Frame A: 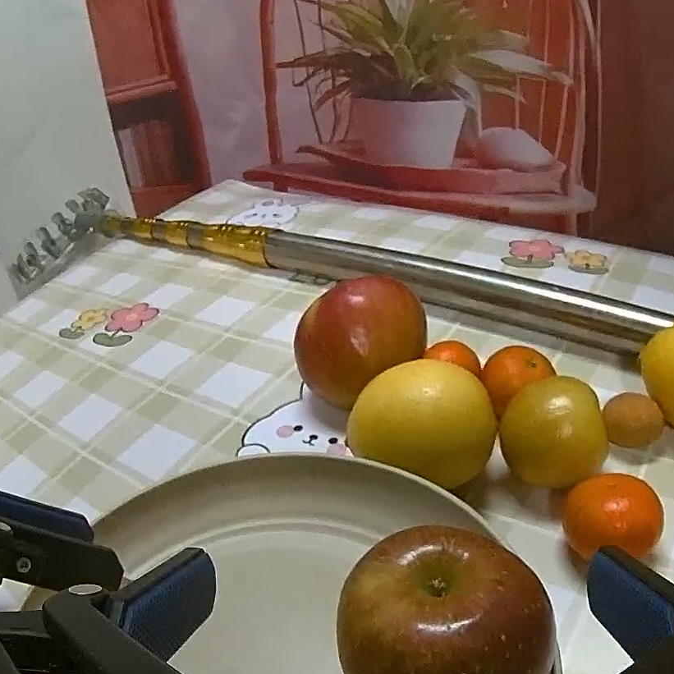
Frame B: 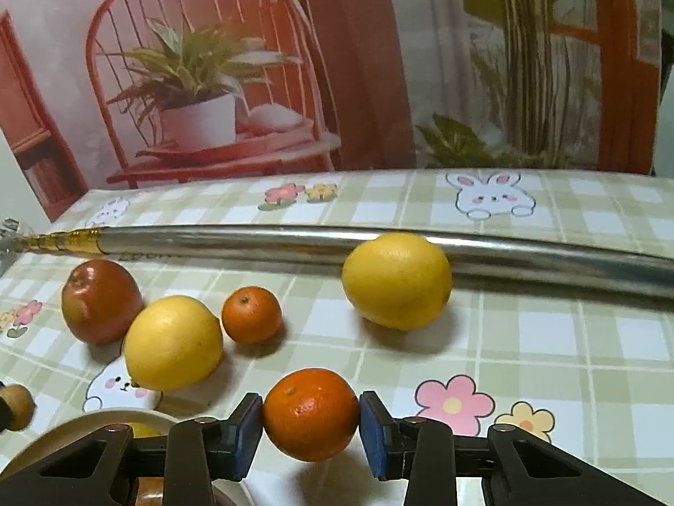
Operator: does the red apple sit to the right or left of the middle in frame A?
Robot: Right.
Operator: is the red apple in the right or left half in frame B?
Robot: Left.
